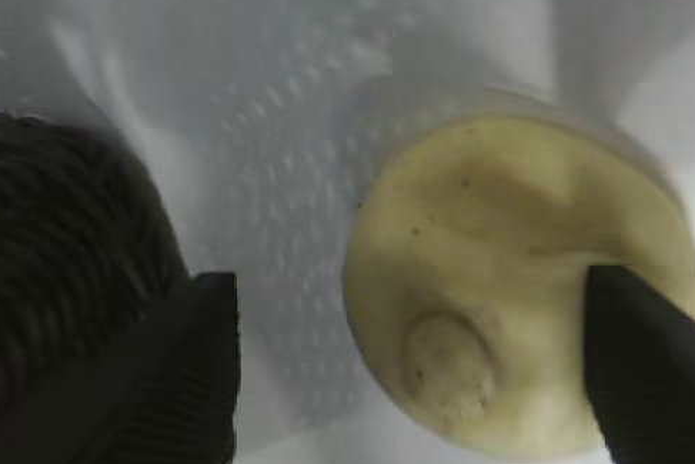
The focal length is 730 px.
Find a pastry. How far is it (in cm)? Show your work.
Position in the image: (508, 264)
Endpoints: (521, 462), (530, 95)
Apparent size = √((530 − 521)² + (462 − 95)²) = 367 px
Actual size ≈ 6.6 cm
Distance from the camera = focal length × actual size / apparent size = 730 × 6.6 / 367 = 13.1 cm
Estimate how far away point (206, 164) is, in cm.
17.6
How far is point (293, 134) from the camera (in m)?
0.164
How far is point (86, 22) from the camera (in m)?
0.172
